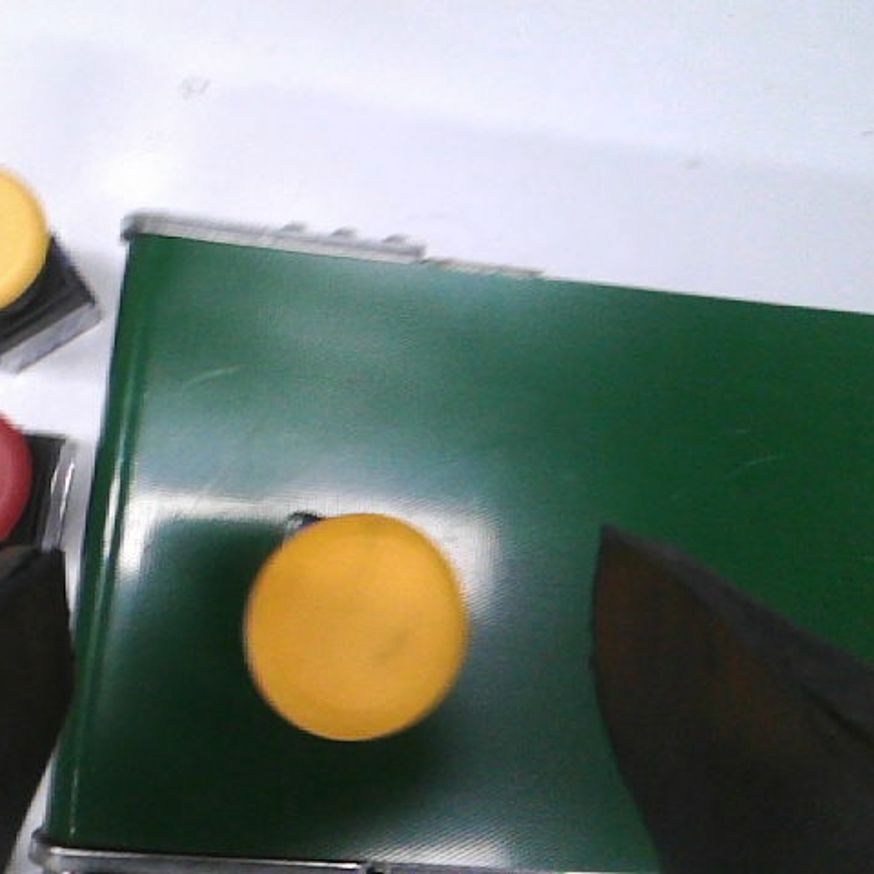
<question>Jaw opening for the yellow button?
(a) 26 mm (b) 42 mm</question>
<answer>b</answer>
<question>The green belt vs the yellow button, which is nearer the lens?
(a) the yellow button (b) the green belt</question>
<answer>a</answer>
